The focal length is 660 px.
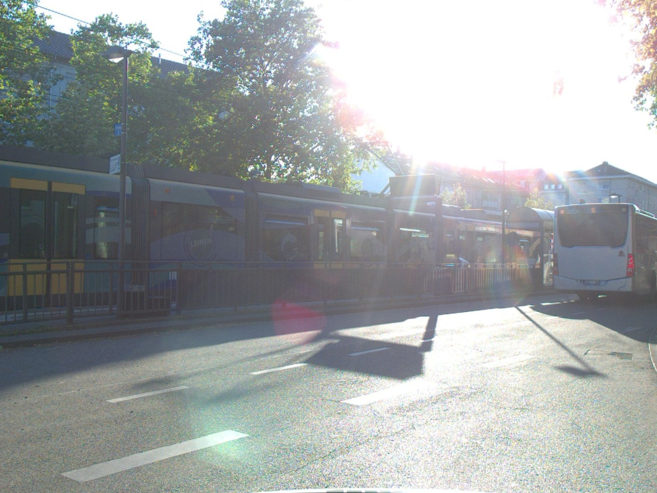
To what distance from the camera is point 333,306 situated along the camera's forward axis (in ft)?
50.9

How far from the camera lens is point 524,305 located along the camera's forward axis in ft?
63.6

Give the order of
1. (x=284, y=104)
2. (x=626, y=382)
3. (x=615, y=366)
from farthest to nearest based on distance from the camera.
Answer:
(x=284, y=104) → (x=615, y=366) → (x=626, y=382)

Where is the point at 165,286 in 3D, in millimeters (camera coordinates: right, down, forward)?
(-3724, 860, 15216)

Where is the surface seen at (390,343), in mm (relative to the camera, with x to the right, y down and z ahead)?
(1004, 1501, 10744)

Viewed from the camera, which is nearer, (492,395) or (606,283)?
(492,395)

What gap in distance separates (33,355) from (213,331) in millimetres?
3380

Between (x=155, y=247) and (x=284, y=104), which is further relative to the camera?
(x=284, y=104)

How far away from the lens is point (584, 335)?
40.6 ft

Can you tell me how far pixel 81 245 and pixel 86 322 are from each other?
291 cm

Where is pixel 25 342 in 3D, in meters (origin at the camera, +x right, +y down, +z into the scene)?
(-4.26, 1.28, 9.43)

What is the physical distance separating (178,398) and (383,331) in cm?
620

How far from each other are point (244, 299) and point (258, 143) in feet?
78.7

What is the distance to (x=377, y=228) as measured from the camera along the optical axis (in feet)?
72.2

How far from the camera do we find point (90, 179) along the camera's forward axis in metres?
13.8

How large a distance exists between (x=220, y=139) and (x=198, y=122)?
2312mm

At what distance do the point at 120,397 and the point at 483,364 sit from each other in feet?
15.7

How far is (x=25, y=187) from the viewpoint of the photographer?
12.7 m

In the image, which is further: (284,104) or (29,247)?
(284,104)

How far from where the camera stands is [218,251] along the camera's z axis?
54.0 feet

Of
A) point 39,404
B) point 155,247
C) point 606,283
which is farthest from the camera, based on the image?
point 606,283

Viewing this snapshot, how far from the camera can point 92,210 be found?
1372 cm

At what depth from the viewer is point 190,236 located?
1582cm
